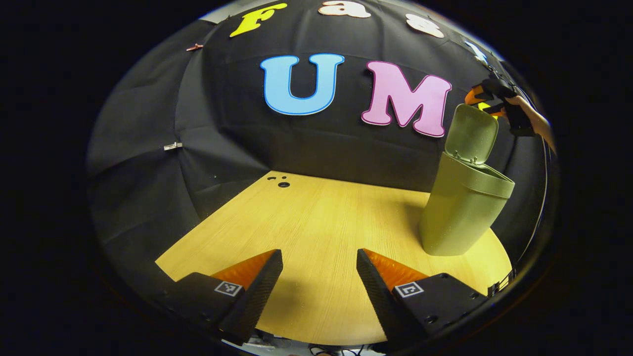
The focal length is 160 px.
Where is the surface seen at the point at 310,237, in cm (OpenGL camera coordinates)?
(-2.0, -17.3, -42.2)

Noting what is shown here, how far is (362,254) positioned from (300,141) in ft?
1.956

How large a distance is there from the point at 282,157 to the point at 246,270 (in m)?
0.668

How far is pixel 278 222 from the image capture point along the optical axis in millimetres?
469

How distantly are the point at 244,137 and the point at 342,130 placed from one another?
46.4 centimetres

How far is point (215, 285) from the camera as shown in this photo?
0.063 metres

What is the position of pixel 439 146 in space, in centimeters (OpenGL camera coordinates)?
(49.8, 17.0, -49.1)

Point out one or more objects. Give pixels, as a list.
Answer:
- bin (463, 207)

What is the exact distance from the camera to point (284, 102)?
1.784ft

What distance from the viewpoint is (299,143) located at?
0.656 meters

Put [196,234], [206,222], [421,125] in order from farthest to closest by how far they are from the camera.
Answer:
[421,125] → [206,222] → [196,234]

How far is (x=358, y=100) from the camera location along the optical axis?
0.495 m

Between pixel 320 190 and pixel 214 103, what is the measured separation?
733mm

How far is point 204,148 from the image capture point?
0.633 metres

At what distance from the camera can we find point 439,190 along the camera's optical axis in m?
0.349

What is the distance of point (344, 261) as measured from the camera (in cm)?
34.3

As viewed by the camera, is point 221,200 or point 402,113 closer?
point 402,113

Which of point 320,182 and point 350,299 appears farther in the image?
point 320,182
